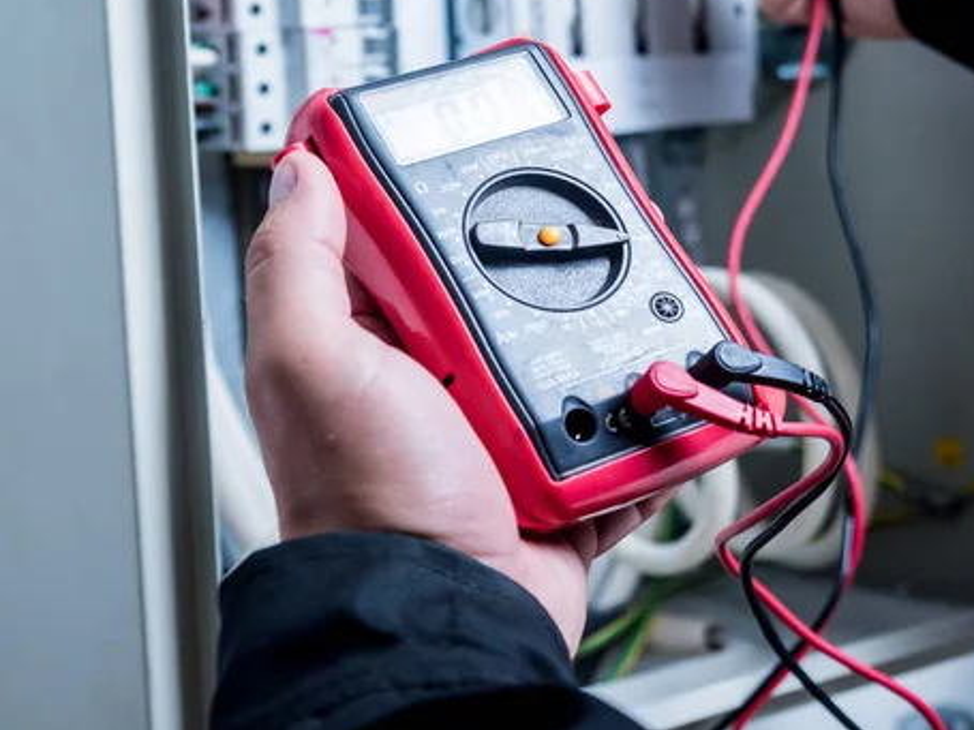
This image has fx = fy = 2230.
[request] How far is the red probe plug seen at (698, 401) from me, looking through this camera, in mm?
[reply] 747
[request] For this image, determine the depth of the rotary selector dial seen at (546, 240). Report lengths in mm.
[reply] 799
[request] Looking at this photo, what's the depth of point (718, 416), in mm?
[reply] 748
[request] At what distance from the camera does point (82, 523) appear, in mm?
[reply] 804
